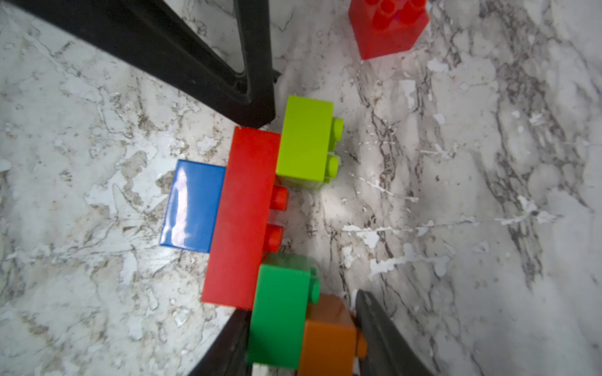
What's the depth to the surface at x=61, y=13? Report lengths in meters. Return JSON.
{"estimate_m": 0.042}

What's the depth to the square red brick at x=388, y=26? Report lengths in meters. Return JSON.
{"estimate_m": 0.107}

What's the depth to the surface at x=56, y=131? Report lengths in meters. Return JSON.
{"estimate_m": 0.113}

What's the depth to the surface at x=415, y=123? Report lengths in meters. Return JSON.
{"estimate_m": 0.122}

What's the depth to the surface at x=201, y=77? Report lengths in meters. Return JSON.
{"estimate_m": 0.076}

